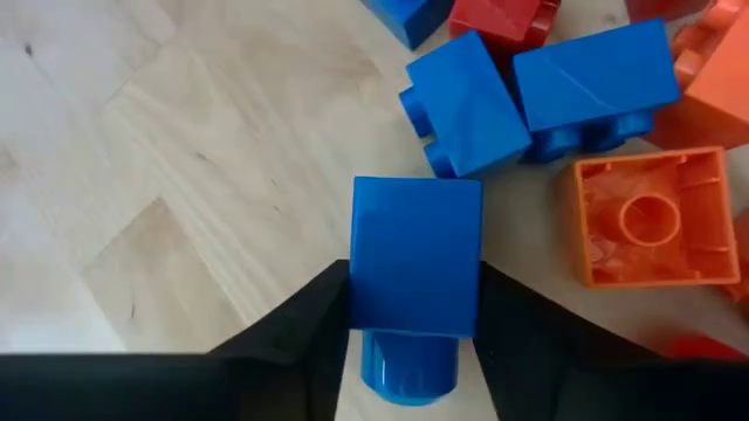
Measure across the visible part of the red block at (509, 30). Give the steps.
Physical size ~ 2.4 cm
Opposite edges: (449, 30), (549, 30)
Size in the image = 549 - 449 = 100 px
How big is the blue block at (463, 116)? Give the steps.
Physical size ~ 3.3 cm
Opposite edges: (432, 53), (490, 169)
Size in the image = sqrt((490 - 432)**2 + (169 - 53)**2) = 130 px
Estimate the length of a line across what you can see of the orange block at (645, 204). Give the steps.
Physical size ~ 3.2 cm
Opposite edges: (641, 156), (654, 286)
Size in the image = sqrt((654 - 641)**2 + (286 - 156)**2) = 131 px
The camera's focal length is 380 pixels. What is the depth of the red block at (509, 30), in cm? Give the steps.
Depth = focal length * physical size / size in the image = 380 * 2.4 / 100 = 9.1 cm
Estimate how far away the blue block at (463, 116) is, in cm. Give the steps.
Depth = focal length * physical size / size in the image = 380 * 3.3 / 130 = 9.6 cm
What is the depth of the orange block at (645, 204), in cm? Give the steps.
Depth = focal length * physical size / size in the image = 380 * 3.2 / 131 = 9.3 cm
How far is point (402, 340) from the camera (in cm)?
9.6
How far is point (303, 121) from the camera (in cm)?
13.3
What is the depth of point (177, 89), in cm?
14.5
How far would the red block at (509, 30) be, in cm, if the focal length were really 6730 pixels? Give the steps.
Depth = focal length * physical size / size in the image = 6730 * 2.4 / 100 = 161.5 cm
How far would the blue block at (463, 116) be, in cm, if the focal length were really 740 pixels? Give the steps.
Depth = focal length * physical size / size in the image = 740 * 3.3 / 130 = 18.8 cm
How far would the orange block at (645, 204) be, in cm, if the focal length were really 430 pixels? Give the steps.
Depth = focal length * physical size / size in the image = 430 * 3.2 / 131 = 10.5 cm
